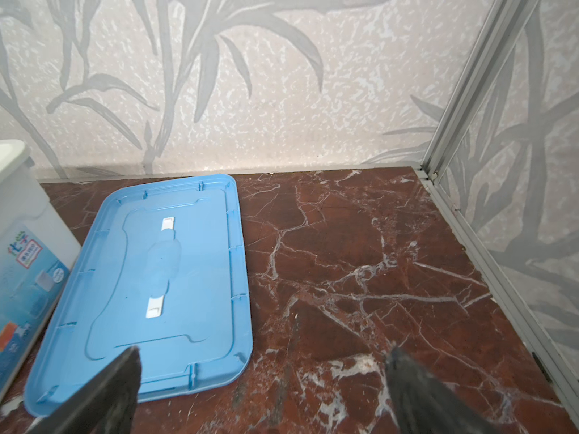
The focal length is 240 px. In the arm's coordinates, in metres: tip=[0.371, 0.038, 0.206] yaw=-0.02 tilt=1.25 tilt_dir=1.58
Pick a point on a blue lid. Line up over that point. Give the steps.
Blue lid: at (166, 281)
Where the gripper would land: (275, 429)
Offset right in the picture ≈ -0.143 m
Offset up in the picture ≈ 0.154 m
Picture right, in the arm's axes = (cos(yaw), sin(yaw)) = (cos(-0.02), sin(-0.02)) = (1.000, -0.020)
Picture up, in the arm's axes = (-sin(yaw), cos(yaw)) = (0.020, 1.000)
Move = offset right · picture right + offset up · picture up = -0.143 · (1.000, -0.020) + 0.154 · (0.020, 1.000) = (-0.140, 0.157) m
Target = tip + move = (0.371, 0.038) + (-0.140, 0.157) = (0.231, 0.195) m
Length of the move = √((-0.140)² + 0.157²) = 0.210 m
Lined up before moving (within 0.02 m)? 0.210 ≥ 0.02, so no
